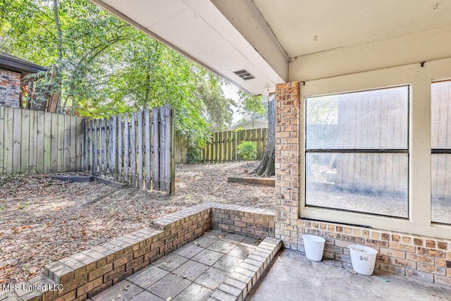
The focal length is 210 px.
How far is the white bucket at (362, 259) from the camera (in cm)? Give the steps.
Edges: (362, 245), (362, 274)
Real size ~ 28.6 cm
Size in pixels = 274 - 245 = 29 px
Distance from the camera = focal length * real size / size in pixels = 210 * 28.6 / 29 = 207.1 cm
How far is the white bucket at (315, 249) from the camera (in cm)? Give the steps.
Edges: (313, 235), (313, 261)
Real size ~ 28.5 cm
Size in pixels = 261 - 235 = 26 px
Distance from the camera = focal length * real size / size in pixels = 210 * 28.5 / 26 = 230.2 cm
